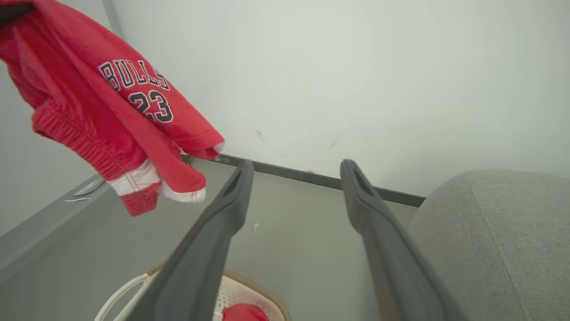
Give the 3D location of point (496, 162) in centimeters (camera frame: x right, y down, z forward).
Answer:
(53.5, 1.0, 54.6)

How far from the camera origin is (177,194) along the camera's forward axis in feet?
0.744

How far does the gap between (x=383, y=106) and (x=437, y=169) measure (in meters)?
0.241

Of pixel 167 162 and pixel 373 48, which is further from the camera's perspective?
pixel 373 48

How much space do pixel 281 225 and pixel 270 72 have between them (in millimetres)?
445

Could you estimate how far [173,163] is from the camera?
216 millimetres

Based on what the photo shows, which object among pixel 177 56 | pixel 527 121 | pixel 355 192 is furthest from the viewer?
pixel 177 56

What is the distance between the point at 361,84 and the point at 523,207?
0.399m

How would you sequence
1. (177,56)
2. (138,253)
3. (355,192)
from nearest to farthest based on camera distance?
1. (355,192)
2. (138,253)
3. (177,56)

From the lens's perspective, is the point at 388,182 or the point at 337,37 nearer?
the point at 337,37

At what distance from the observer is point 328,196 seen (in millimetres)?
754

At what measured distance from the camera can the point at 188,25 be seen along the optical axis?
2.057ft

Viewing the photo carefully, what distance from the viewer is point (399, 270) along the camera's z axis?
6.0 centimetres

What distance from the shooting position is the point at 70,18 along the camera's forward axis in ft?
0.499

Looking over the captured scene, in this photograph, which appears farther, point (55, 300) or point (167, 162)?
point (55, 300)

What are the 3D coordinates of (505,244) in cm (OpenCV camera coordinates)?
(24.8, 9.6, 23.9)

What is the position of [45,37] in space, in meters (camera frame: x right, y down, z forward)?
(-0.172, -0.087, 0.147)

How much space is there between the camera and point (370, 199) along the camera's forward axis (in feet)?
0.272

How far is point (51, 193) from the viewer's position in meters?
0.619

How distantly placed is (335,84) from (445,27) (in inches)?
9.93

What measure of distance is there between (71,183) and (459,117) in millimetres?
1101

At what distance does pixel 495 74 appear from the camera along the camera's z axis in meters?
0.448

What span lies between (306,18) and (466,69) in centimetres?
36.8
